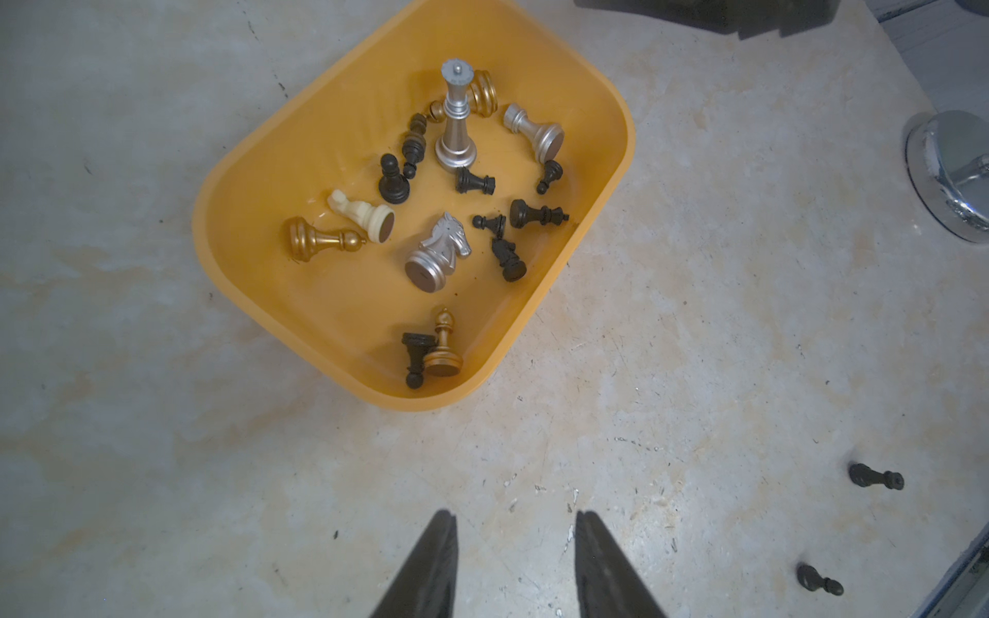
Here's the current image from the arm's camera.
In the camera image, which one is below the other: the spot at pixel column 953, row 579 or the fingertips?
The spot at pixel column 953, row 579.

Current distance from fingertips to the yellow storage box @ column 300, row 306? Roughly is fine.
Around 7 in.

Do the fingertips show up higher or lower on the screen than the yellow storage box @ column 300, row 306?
Lower.

